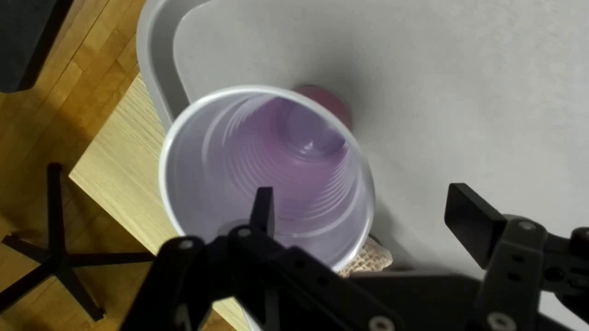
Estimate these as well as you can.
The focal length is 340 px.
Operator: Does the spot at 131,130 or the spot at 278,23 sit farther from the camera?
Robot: The spot at 131,130 sits farther back.
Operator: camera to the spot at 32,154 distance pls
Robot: I'd estimate 1.301 m.
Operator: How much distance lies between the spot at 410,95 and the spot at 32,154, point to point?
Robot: approx 1.541 m
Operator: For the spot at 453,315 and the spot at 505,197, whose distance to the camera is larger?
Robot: It's the spot at 505,197.
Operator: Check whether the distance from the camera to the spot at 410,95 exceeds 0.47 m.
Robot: no
